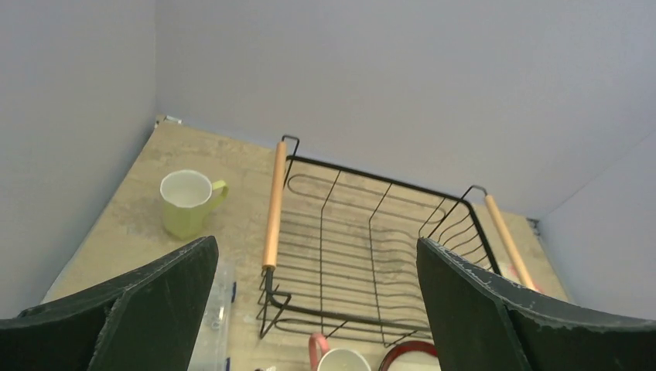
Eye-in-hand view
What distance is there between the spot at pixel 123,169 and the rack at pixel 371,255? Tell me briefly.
Estimated: 21.8 in.
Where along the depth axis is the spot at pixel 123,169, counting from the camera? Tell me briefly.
Close to 26.8 in.
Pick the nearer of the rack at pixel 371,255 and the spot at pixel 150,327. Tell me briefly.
The spot at pixel 150,327 is the nearer one.
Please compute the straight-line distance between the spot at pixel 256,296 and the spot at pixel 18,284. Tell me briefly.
Somewhere around 12.8 in.
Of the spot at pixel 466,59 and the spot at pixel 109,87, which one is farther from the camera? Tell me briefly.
The spot at pixel 466,59.
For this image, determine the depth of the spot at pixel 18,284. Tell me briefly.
17.1 in, roughly.
